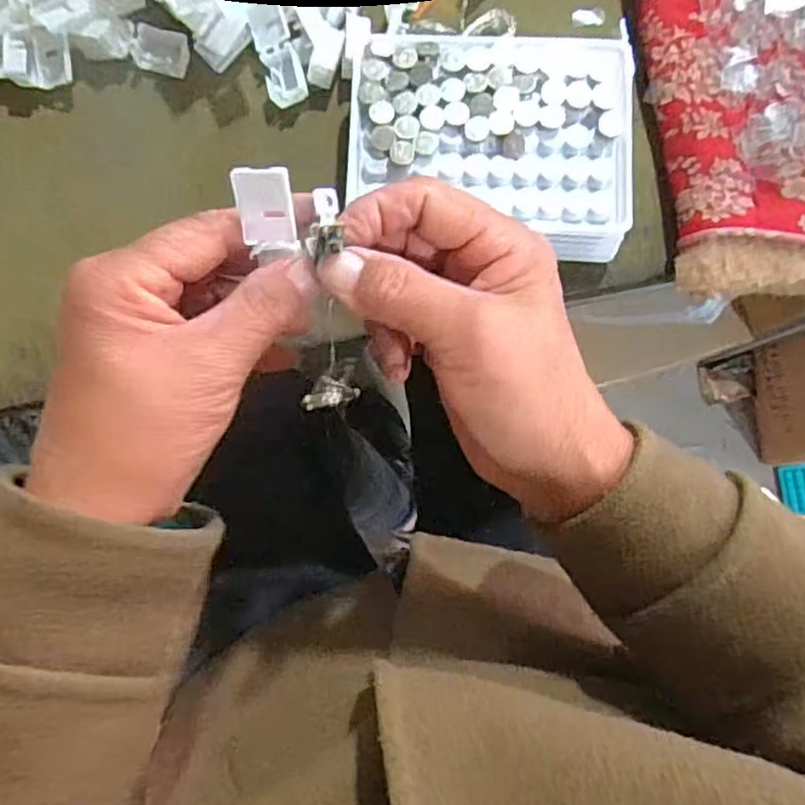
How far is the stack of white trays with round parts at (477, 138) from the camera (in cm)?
31.4
